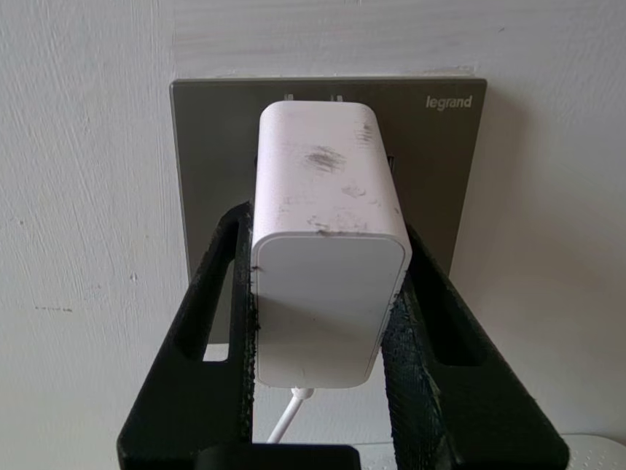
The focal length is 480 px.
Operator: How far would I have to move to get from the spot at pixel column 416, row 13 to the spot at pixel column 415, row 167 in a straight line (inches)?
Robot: 1.6 inches
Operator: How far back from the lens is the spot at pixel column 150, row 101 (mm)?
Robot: 127 millimetres
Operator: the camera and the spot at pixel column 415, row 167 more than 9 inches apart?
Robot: no
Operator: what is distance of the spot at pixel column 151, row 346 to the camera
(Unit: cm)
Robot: 16.7 centimetres
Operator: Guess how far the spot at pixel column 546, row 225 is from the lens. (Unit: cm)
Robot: 16.1 centimetres
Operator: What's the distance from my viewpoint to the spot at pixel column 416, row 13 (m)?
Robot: 0.126 metres
